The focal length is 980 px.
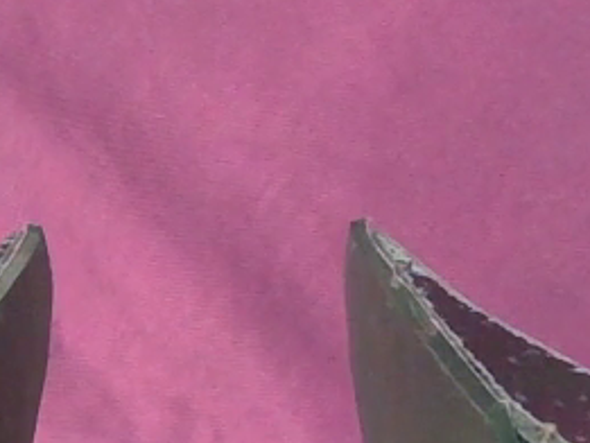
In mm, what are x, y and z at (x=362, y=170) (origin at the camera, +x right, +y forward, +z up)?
(19, 292, 15)

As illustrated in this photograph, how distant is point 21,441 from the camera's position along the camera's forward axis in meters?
0.123

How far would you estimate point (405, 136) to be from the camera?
29.3 cm

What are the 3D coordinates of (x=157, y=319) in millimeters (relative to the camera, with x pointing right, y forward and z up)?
(-41, 289, -29)

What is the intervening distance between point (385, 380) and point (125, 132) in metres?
0.197

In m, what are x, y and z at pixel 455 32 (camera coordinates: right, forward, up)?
(0.048, 0.297, 0.057)

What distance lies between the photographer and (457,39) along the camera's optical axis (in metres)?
0.297

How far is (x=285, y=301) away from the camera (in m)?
0.287

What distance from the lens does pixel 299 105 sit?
0.975ft

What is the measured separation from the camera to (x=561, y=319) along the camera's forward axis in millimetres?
281

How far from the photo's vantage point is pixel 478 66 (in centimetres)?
29.5

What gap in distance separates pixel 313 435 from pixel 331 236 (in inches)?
2.22

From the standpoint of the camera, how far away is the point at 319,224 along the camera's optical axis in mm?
290

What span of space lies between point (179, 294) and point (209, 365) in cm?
2.2

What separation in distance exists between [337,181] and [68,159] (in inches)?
3.28

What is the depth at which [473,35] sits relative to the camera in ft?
0.974

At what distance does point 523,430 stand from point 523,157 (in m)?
0.219

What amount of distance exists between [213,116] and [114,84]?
0.034 meters
